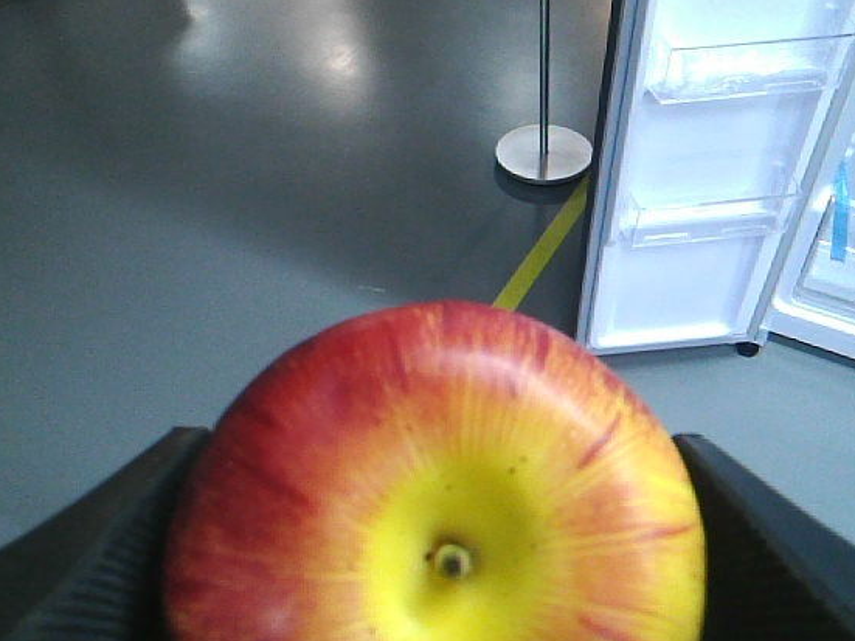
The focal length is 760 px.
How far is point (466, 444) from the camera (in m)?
0.094
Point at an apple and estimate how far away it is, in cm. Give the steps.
Pixel: (438, 505)
Edges: (183, 496), (694, 496)
Size in pixels = 694 - 183 = 511 px
Actual size ~ 6.4 cm
Depth = focal length * actual size / size in pixels = 760 * 6.4 / 511 = 9.5 cm
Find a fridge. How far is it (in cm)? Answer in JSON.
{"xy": [765, 163], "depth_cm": 125.1}
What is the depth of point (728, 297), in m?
1.485
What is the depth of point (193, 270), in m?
1.884
